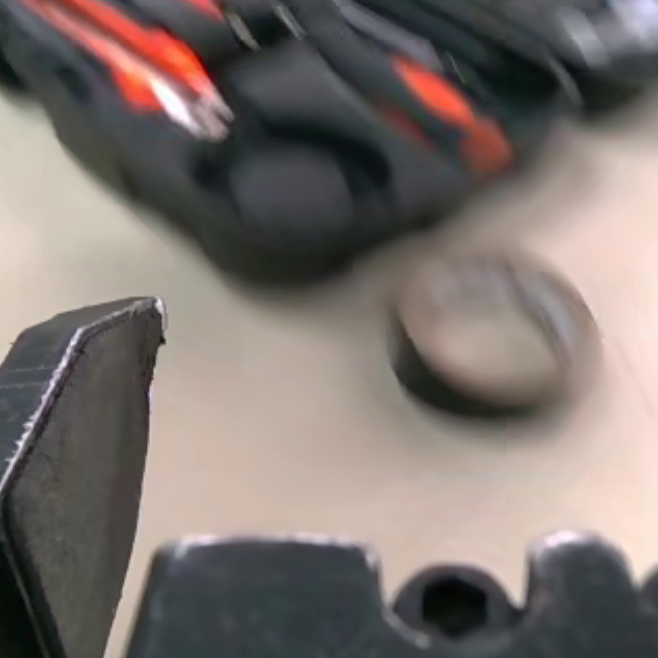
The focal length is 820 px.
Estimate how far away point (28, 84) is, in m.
0.252
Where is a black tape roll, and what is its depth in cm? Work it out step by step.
Pixel: (490, 331)
Endpoints: (393, 336), (594, 336)
Size in the image = 594 - 393 = 201 px
Actual size: about 5.2 cm
Distance = focal length * actual size / size in the image = 820 * 5.2 / 201 = 21.2 cm
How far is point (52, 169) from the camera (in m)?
0.246
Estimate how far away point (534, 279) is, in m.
0.221
